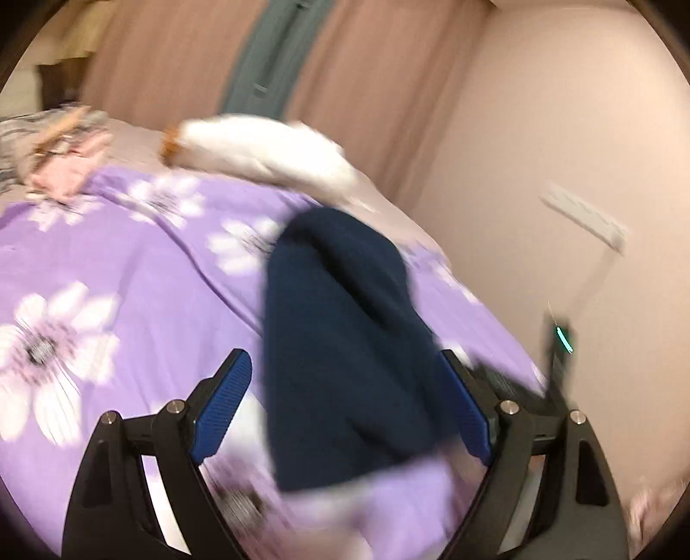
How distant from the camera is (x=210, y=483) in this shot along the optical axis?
0.146 meters

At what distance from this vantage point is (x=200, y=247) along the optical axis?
1.439ft

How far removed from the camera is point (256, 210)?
0.594 metres

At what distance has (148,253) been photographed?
13.97 inches

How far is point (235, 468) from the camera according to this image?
0.555 ft

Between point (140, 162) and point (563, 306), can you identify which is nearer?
point (140, 162)

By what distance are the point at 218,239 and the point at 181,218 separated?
0.122 metres

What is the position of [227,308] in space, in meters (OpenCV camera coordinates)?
(-0.162, 0.037, 0.339)

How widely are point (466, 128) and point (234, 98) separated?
1238 millimetres

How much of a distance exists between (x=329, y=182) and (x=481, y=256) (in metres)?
0.772

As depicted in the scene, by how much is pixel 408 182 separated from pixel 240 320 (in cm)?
145.3

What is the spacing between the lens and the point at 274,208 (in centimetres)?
61.0

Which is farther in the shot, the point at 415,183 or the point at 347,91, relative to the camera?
the point at 415,183

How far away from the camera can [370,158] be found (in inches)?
53.76

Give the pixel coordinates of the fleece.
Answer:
(345, 345)

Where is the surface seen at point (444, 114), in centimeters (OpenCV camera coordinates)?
(60.8, -102.1, 129.9)

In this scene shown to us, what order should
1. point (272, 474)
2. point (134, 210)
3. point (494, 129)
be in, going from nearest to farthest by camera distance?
point (272, 474) < point (134, 210) < point (494, 129)

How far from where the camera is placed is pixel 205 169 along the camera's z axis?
0.593 meters
